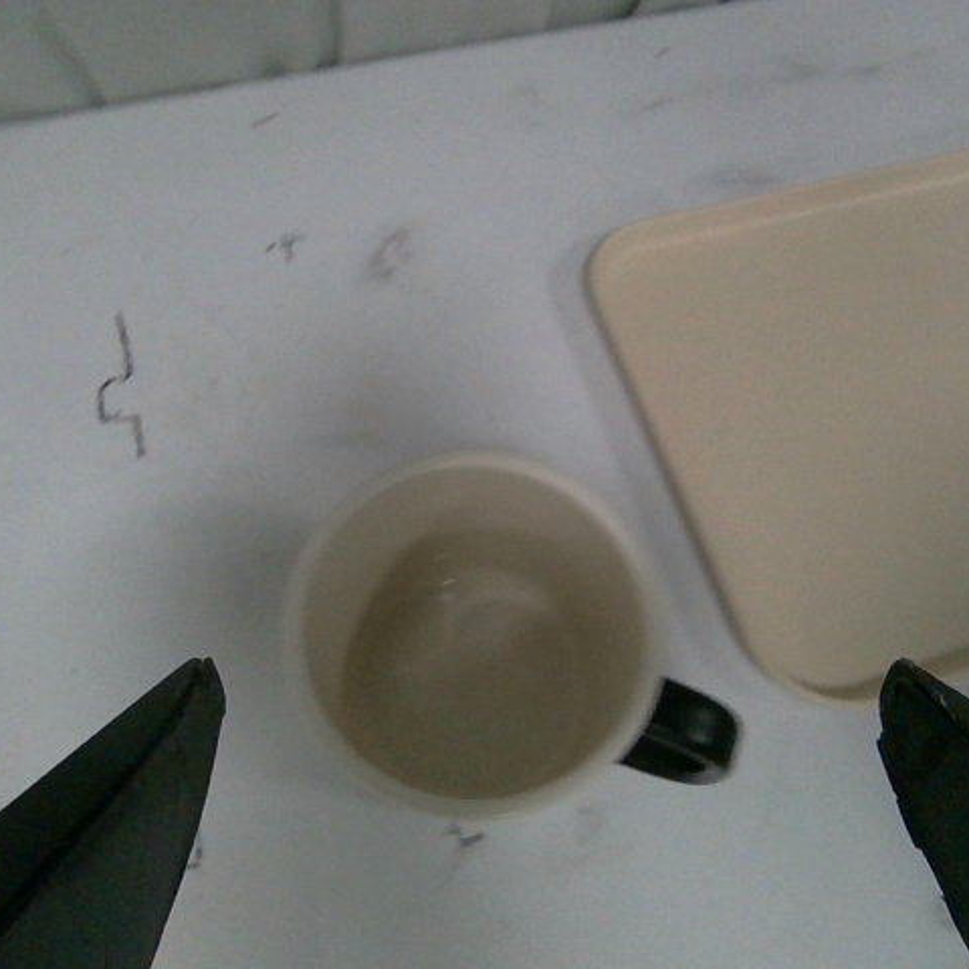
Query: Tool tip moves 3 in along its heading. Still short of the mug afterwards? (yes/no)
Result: Yes.
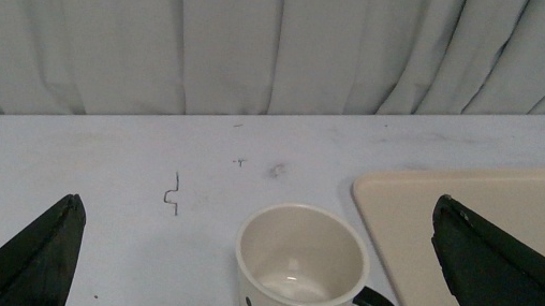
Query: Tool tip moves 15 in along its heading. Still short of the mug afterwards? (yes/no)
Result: No.
